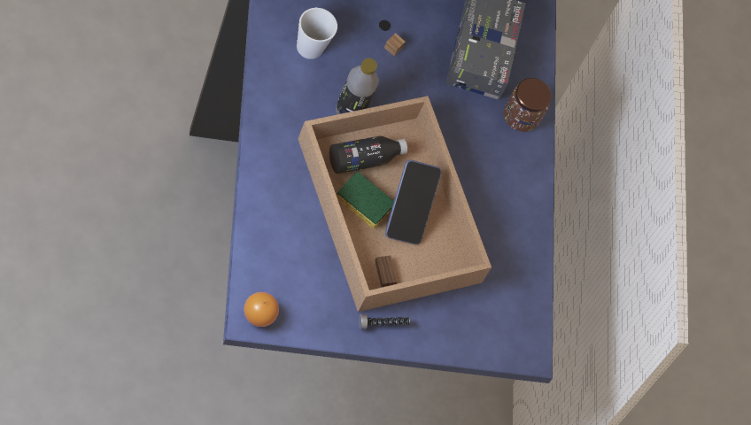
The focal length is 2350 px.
Estimate, in the real 3D scene, the distance from the block seen at (385, 271) to the sponge seen at (365, 199). Give it in cm.
Answer: approx. 15 cm
Work out how much farther the spot at (136, 364) lies from the camera than the spot at (386, 256) does. Give it in cm.
Answer: approx. 82 cm
Using depth, how far is the phone seen at (413, 202) from the spot at (386, 256) (cm)?
Answer: approx. 12 cm
What's the 3D distance the cube seen at (394, 44) to the spot at (431, 165) (cm)?
Answer: approx. 31 cm
From this vantage point, how far off is the spot at (332, 27) (cm)?
Answer: approx. 467 cm
